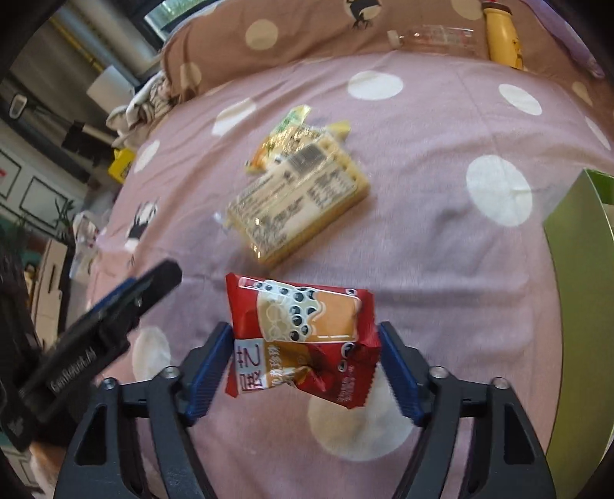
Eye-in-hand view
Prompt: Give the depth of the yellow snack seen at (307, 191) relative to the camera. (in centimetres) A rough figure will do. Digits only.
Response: 16

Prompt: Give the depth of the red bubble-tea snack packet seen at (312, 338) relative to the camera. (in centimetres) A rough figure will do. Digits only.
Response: 10

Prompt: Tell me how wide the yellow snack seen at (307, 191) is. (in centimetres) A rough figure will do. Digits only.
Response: 6

